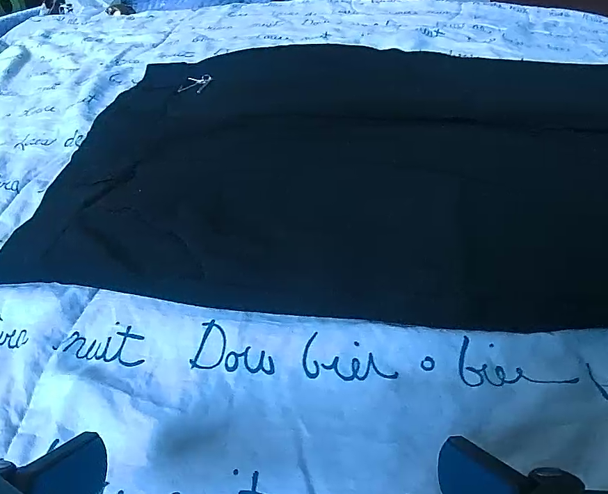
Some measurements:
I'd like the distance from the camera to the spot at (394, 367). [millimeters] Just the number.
191
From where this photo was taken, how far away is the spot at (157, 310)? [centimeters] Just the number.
22.3
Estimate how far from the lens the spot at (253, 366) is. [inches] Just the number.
7.7
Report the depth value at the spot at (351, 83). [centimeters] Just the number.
38.7
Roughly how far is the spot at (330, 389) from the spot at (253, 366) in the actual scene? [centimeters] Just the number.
3.2
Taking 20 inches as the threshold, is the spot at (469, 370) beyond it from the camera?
no
